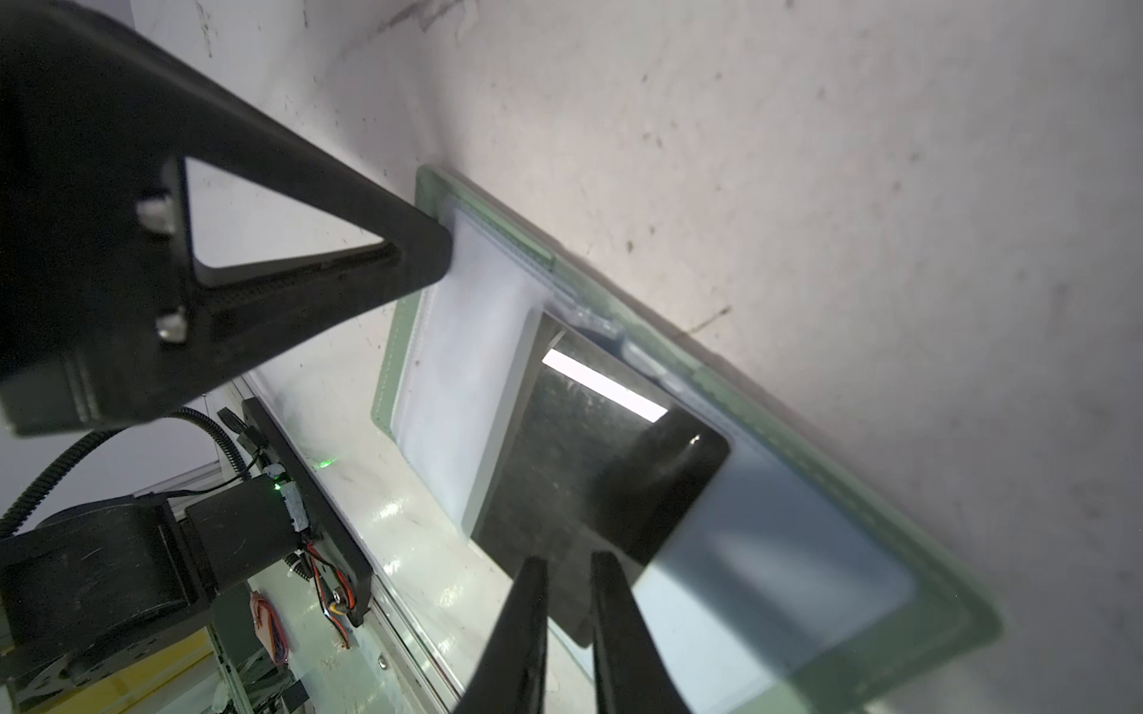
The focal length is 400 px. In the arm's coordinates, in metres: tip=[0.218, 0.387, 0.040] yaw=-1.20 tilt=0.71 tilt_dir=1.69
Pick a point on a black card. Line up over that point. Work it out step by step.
Black card: at (575, 469)
Going straight down, the gripper lands at: (612, 529)
Offset right in the image ≈ -0.013 m
Offset up in the image ≈ 0.011 m
Image right, in the arm's axes = (cos(yaw), sin(yaw)) = (cos(-1.20), sin(-1.20)) = (0.362, -0.932)
Image up, in the arm's axes = (-sin(yaw), cos(yaw)) = (0.932, 0.362)
Move = offset right * image right + offset up * image up = -0.013 * (0.362, -0.932) + 0.011 * (0.932, 0.362) = (0.006, 0.016) m
Goal = tip + move = (0.218, 0.387) + (0.006, 0.016) = (0.224, 0.403) m
Distance to move = sqrt(0.006^2 + 0.016^2) = 0.017 m
Lined up already (within 0.02 m)? 0.017 < 0.02, so yes
